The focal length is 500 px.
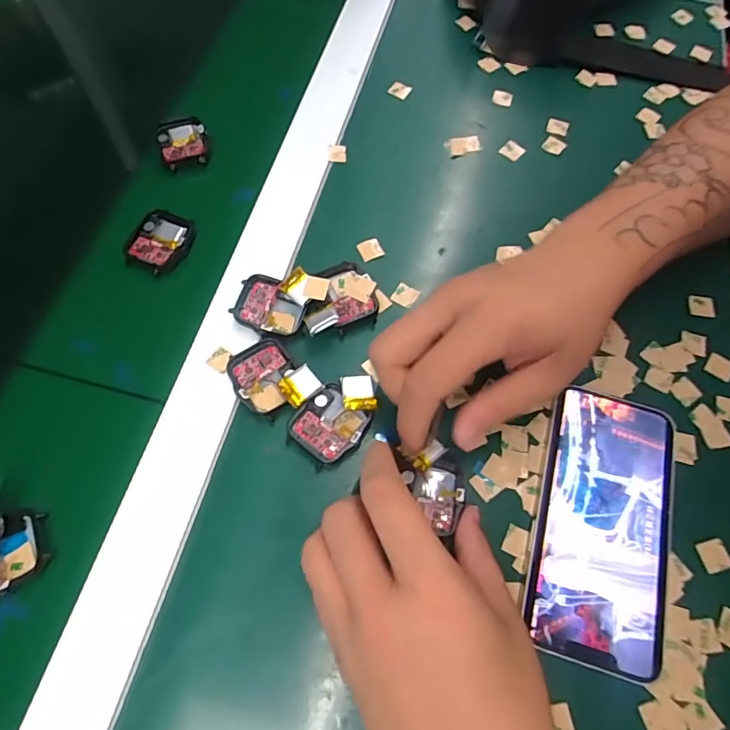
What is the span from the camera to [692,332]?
1.101ft

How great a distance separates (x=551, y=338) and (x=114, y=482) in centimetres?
24.8

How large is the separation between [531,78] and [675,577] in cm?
39.5

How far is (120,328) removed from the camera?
1.051 ft

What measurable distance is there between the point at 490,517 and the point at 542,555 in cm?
3.2

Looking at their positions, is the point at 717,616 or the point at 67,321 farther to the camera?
the point at 67,321

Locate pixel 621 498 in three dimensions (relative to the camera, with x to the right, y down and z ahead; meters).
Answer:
(0.142, 0.074, 0.279)

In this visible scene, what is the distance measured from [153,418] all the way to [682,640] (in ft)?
1.028

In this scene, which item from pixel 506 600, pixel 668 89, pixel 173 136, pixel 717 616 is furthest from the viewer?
pixel 668 89

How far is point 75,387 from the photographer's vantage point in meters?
0.304

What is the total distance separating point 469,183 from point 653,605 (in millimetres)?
293

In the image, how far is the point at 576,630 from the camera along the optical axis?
0.250 meters

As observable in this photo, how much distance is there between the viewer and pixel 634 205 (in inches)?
10.91

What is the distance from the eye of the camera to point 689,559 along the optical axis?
0.907 ft

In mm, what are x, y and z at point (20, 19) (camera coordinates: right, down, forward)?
(-721, -725, 1042)

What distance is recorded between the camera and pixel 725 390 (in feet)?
1.048

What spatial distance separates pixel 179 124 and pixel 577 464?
0.374m

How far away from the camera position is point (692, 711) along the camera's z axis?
0.811 feet

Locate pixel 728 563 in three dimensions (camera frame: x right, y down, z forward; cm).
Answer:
(19.9, 10.8, 27.5)

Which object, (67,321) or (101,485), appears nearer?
(101,485)

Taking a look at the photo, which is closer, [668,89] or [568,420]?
[568,420]

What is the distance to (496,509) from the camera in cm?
28.1

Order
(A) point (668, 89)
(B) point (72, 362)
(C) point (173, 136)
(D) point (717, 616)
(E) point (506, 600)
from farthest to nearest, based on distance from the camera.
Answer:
(A) point (668, 89) → (C) point (173, 136) → (B) point (72, 362) → (D) point (717, 616) → (E) point (506, 600)
